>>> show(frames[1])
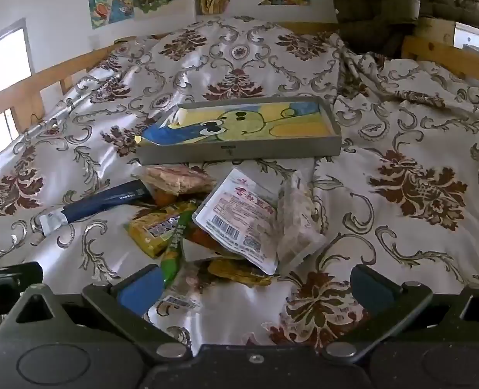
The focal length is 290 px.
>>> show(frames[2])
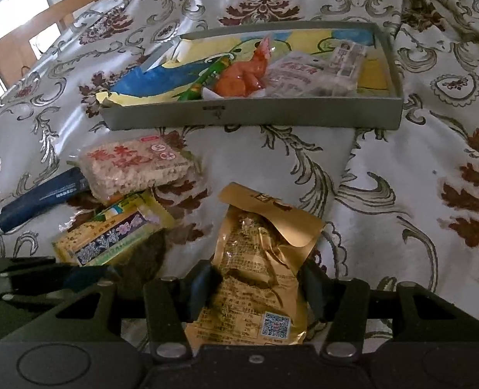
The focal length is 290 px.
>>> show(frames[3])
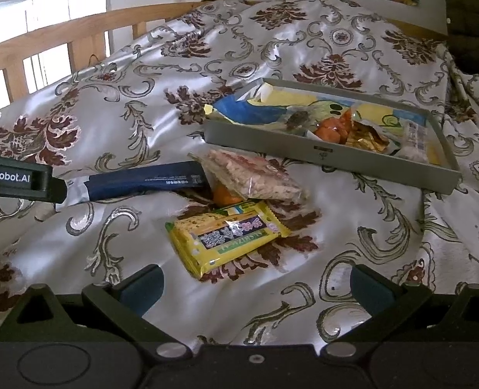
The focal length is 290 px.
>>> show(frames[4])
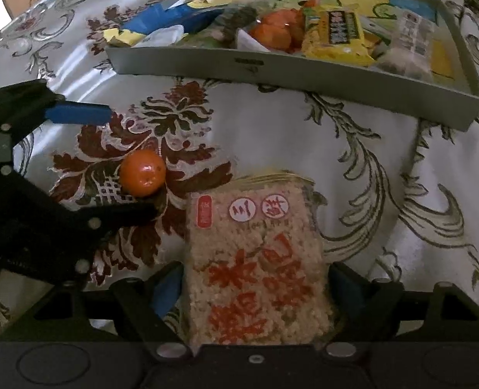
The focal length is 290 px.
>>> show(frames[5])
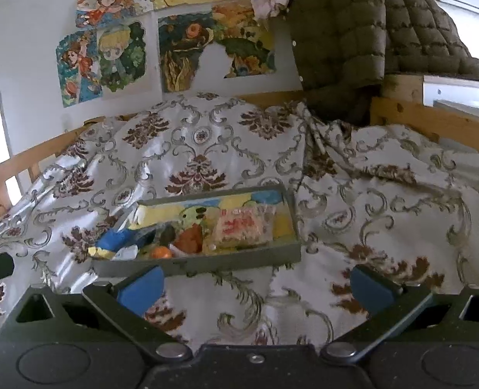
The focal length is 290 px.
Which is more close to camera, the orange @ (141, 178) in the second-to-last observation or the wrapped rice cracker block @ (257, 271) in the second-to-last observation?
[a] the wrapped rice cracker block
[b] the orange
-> a
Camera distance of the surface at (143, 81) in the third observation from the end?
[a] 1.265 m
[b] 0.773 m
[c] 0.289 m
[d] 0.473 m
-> d
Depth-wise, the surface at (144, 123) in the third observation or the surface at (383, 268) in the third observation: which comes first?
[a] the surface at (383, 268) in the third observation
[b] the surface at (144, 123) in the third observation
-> a
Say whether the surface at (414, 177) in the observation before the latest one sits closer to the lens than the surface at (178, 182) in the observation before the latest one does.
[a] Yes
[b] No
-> a
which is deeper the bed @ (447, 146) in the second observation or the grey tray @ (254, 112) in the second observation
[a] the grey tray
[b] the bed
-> a
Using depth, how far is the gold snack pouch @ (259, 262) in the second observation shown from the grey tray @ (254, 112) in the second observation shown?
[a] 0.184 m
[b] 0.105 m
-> a
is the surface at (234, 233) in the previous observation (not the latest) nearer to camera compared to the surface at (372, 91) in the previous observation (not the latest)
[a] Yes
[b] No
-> a
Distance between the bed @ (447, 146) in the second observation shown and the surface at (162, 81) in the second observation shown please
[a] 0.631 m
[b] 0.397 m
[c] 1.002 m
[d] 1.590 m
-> b
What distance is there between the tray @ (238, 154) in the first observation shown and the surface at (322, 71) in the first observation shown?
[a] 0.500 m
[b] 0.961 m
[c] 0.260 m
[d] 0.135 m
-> a
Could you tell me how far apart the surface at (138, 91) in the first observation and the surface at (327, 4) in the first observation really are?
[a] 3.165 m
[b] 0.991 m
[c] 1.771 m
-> b
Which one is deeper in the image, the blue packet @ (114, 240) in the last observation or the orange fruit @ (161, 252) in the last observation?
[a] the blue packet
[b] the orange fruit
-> a
